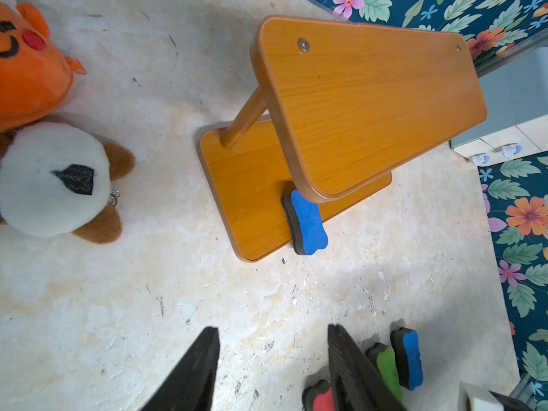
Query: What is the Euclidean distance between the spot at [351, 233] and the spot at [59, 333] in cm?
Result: Close to 31.9 centimeters.
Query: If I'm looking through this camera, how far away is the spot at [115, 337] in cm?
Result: Roughly 18.3 centimeters from the viewpoint.
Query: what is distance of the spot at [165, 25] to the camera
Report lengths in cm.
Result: 24.3 centimeters from the camera.
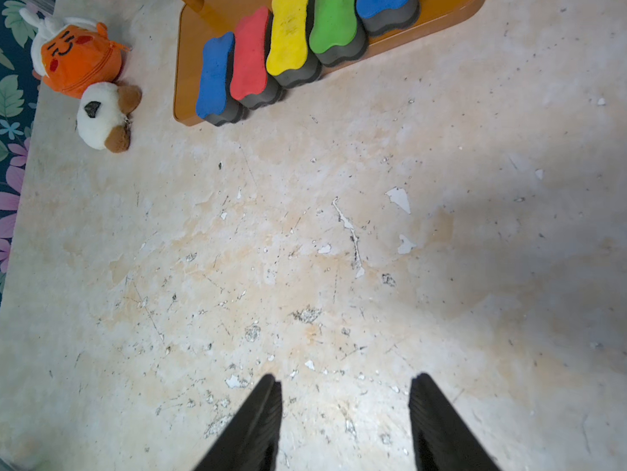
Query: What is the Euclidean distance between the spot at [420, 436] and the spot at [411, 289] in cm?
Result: Close to 10.0 centimeters.
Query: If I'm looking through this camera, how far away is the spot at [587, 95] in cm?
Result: Roughly 13.7 centimeters from the viewpoint.
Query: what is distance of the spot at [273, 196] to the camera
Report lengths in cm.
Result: 23.9 centimeters from the camera.
